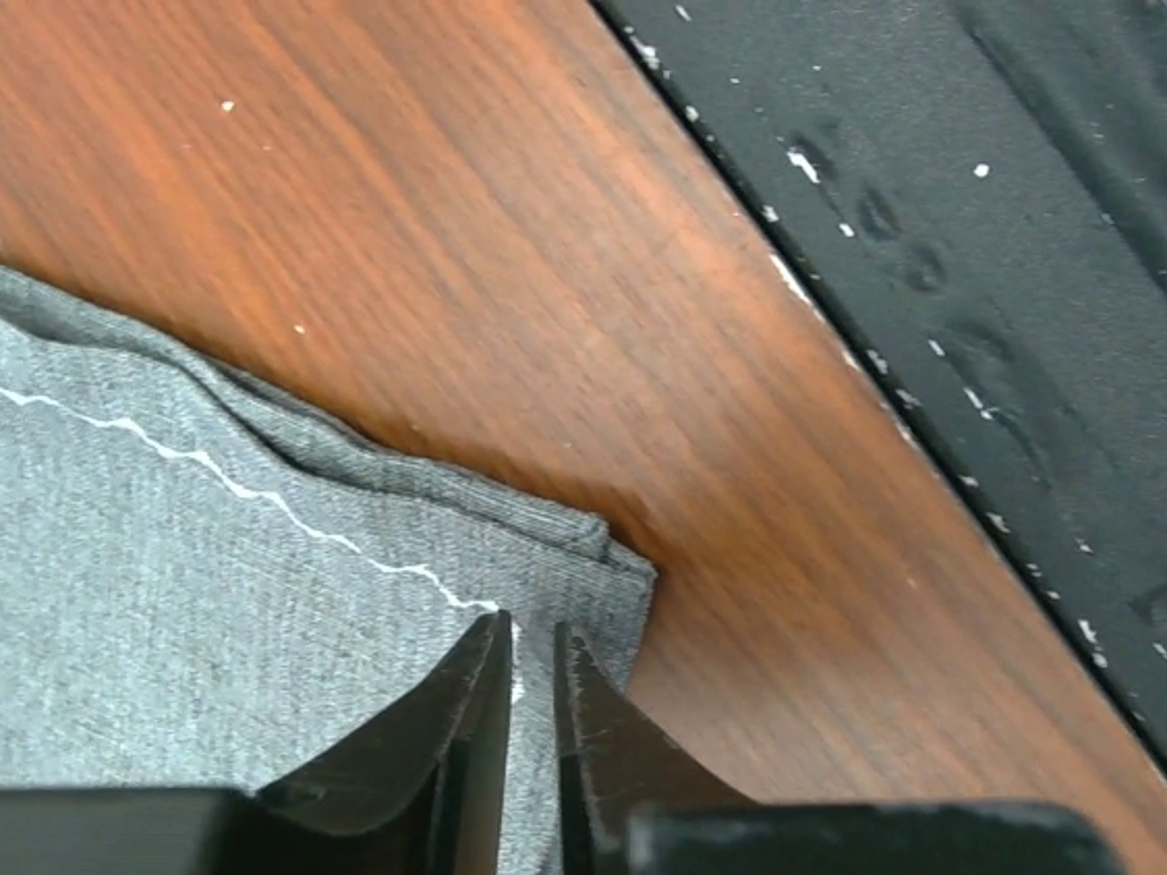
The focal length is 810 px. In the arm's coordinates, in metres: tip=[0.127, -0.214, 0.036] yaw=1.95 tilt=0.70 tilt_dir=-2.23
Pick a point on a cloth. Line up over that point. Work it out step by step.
Cloth: pixel (171, 579)
Spot straight below the gripper: (557, 615)
Offset right in the image: about -0.106 m
Offset up in the image: about -0.008 m (measured in the arm's xy plane; from this camera angle, the point appears above the landing spot)
Image right, in the arm's axes = (cos(yaw), sin(yaw)) = (cos(1.95), sin(1.95)) = (-0.370, 0.929)
Image up, in the arm's axes = (-sin(yaw), cos(yaw)) = (-0.929, -0.370)
Move = offset right * image right + offset up * image up = -0.106 * (-0.370, 0.929) + (-0.008) * (-0.929, -0.370) = (0.047, -0.096) m
Goal = tip + move = (0.127, -0.214) + (0.047, -0.096) = (0.174, -0.310) m
Length of the move = sqrt(0.047^2 + (-0.096)^2) = 0.107 m
Already lined up (within 0.02 m)? 0.107 >= 0.02, so no
